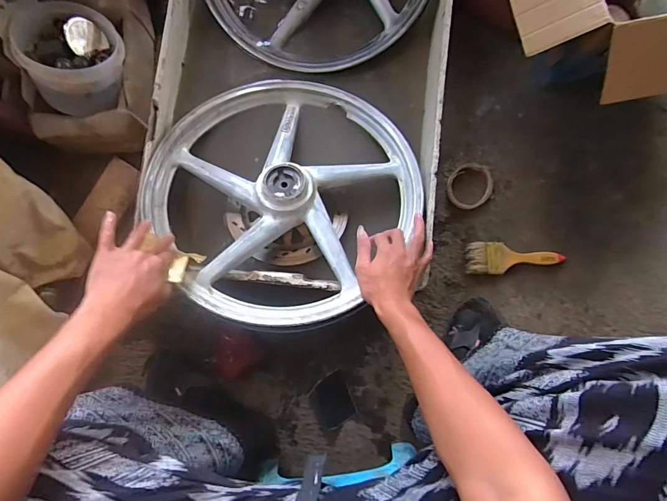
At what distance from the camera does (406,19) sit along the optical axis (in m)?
0.67

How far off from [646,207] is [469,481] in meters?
0.70

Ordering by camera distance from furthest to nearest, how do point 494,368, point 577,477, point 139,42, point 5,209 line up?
point 139,42 → point 5,209 → point 494,368 → point 577,477

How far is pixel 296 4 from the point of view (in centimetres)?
69.0

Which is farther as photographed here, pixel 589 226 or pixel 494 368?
pixel 589 226

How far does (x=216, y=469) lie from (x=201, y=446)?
40mm

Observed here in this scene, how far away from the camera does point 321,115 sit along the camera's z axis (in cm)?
70.2

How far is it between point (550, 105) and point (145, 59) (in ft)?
2.51

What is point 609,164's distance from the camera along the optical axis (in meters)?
0.72

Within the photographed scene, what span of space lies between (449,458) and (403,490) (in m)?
0.12

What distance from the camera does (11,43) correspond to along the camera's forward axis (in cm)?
55.7

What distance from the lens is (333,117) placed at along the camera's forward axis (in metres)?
0.70

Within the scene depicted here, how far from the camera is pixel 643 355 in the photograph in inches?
12.60

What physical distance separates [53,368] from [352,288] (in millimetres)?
359

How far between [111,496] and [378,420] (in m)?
0.44

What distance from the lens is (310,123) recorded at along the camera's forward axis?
2.320 feet

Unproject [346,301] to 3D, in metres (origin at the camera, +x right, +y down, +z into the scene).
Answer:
(0.019, 0.074, 0.547)

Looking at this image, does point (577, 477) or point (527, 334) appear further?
point (527, 334)

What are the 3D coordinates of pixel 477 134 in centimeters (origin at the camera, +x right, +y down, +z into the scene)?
(28.2, -22.6, 74.0)

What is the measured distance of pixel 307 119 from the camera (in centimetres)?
70.7

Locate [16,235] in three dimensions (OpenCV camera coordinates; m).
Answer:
(-0.505, -0.023, 0.601)

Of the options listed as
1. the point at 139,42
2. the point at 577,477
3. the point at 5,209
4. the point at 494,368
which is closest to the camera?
the point at 577,477

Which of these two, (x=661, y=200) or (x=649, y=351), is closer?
(x=649, y=351)
